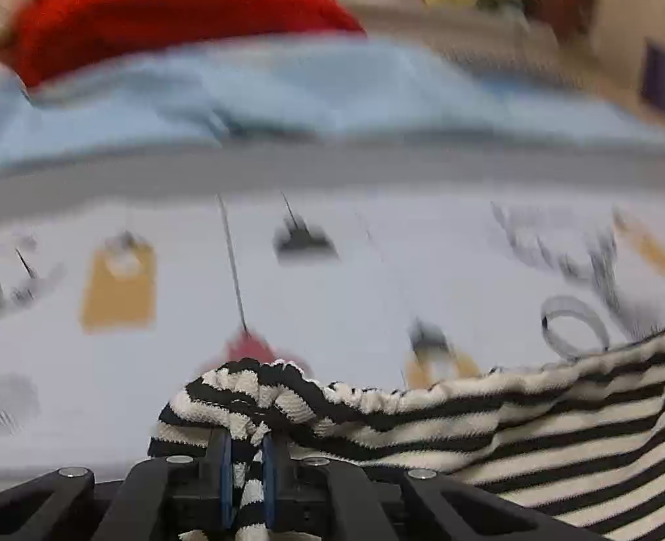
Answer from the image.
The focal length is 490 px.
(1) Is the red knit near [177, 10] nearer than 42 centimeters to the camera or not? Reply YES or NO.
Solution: NO.
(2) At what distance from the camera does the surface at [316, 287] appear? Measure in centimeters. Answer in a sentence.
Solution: The surface at [316, 287] appears at a camera distance of 40.0 centimeters.
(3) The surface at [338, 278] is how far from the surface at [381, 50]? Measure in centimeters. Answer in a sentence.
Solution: The estimated distance from the surface at [338, 278] to the surface at [381, 50] is 44.3 centimeters.
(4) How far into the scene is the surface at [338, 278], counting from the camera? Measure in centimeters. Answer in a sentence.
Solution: From the viewpoint of this photo, the surface at [338, 278] is 41.4 centimeters away.
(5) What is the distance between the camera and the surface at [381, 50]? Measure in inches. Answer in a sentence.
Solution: Relative to the camera, the surface at [381, 50] sits at a depth of 27.1 inches.
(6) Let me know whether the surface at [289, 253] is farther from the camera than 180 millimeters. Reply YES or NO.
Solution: YES.
